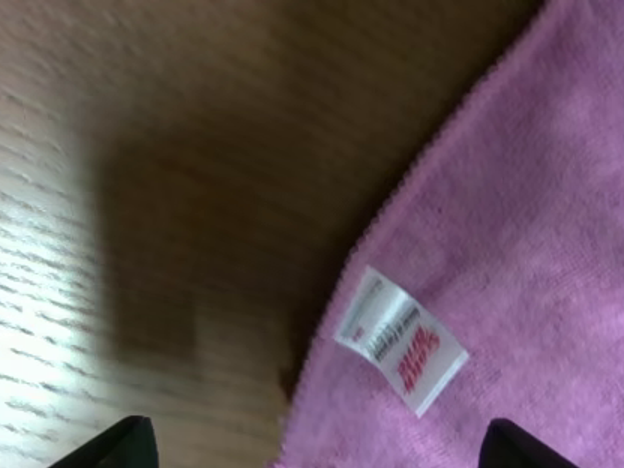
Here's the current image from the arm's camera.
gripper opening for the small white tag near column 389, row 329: 0.8 in
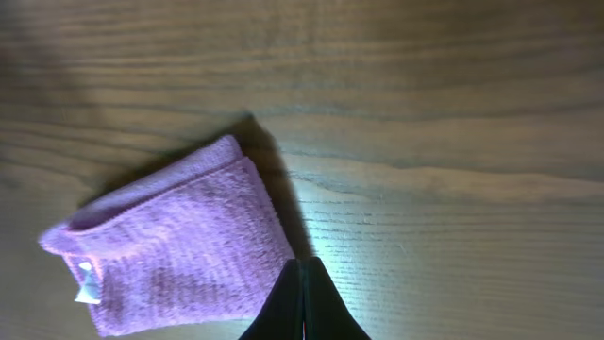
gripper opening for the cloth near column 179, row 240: 3.7 in
